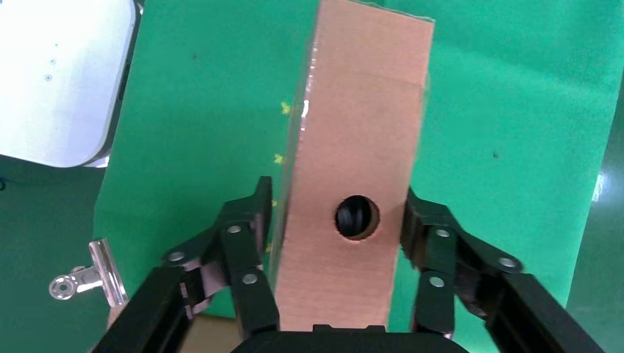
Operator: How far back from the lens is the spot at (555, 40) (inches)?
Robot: 14.3 inches
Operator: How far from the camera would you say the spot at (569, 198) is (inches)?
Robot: 14.6 inches
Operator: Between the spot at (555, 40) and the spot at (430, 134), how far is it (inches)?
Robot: 7.2 inches
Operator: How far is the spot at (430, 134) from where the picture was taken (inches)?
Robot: 14.1 inches
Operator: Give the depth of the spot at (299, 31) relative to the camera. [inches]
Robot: 13.6 inches
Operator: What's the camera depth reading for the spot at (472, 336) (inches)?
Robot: 14.0 inches
